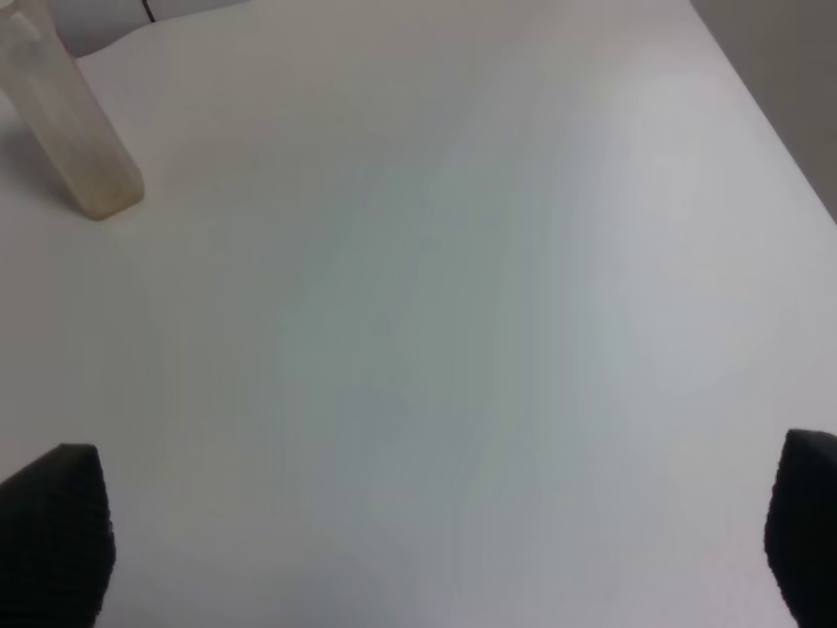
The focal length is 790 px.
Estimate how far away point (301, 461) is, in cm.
40.1
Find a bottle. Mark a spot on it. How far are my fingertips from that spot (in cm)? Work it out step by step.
Where the fingertips would meet: at (437, 513), depth: about 12.0 cm
Bottle: at (69, 124), depth: about 48.6 cm
Ahead = object depth - fingertip depth = 48.6 - 12.0 = 36.6 cm
Right of the fingertips: about -21.5 cm
Down from the fingertips: about -14.5 cm
Total distance = sqrt(ahead^2 + right^2 + down^2) = sqrt(36.6^2 + (-21.5)^2 + (-14.5)^2) = 44.9 cm
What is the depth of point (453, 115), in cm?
56.3
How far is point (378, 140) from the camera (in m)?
0.554
